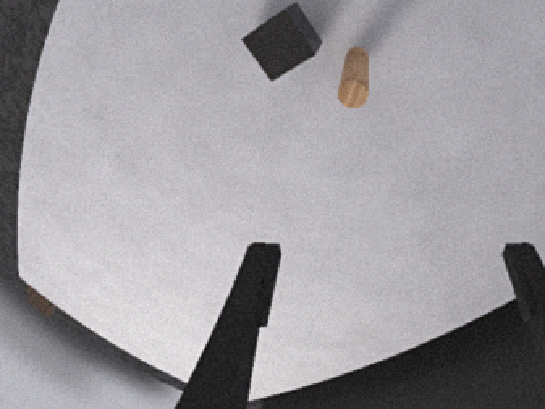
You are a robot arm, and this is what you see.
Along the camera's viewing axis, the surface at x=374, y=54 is nine inches out.
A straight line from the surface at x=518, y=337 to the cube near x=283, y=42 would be twenty inches long.
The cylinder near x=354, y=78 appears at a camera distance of seven inches.
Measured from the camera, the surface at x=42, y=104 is fourteen inches away.
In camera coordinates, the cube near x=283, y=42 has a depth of eight inches.
